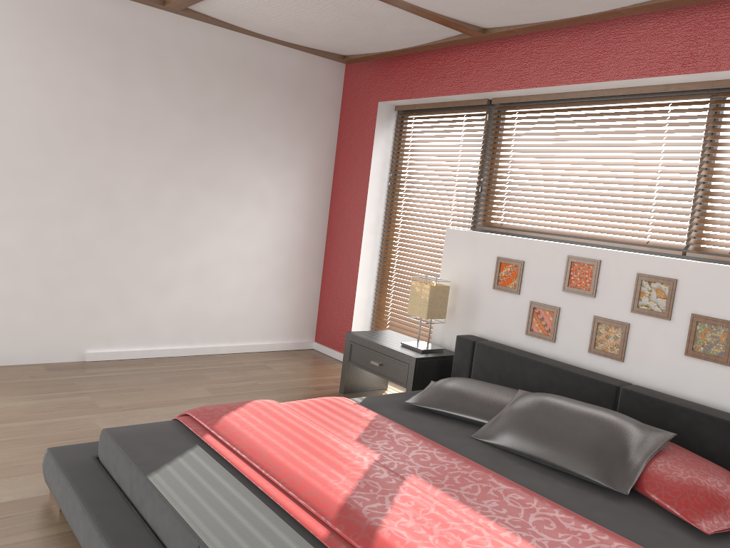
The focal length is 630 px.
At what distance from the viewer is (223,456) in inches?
89.3

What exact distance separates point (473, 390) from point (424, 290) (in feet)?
3.12

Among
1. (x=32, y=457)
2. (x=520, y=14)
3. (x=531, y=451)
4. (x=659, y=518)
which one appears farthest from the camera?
(x=520, y=14)

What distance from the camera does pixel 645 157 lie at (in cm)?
344

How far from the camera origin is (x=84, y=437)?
3084mm

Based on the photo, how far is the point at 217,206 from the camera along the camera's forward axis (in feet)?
15.7

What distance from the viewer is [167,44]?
14.3 feet

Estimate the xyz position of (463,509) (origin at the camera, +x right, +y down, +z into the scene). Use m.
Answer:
(0.32, 0.76, 2.06)

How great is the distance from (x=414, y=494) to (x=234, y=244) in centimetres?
323

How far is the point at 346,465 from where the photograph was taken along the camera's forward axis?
2231mm

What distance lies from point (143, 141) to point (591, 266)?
3.05m

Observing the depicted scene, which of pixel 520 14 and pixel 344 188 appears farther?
pixel 344 188

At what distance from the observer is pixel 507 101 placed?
4.16 meters

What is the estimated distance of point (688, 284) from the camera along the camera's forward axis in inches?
117

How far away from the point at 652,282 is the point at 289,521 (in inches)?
84.9

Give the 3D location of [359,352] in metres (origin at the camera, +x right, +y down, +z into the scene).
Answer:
(-0.04, 0.52, 4.19)

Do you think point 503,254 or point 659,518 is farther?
point 503,254

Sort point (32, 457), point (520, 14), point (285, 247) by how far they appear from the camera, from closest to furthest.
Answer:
point (32, 457)
point (520, 14)
point (285, 247)

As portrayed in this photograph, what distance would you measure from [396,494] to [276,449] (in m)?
0.49

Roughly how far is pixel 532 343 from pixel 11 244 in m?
3.26

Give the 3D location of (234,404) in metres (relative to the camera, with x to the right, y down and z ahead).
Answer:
(-0.57, 0.57, 2.76)

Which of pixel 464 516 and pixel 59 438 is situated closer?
pixel 464 516

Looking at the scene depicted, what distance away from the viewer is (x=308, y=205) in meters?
5.29
